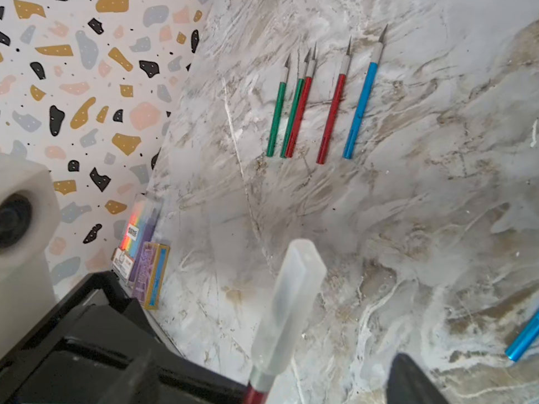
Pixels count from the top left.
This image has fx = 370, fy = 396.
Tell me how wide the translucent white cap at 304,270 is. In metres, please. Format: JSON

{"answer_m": 0.011}

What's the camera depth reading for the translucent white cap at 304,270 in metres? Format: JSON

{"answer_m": 0.097}

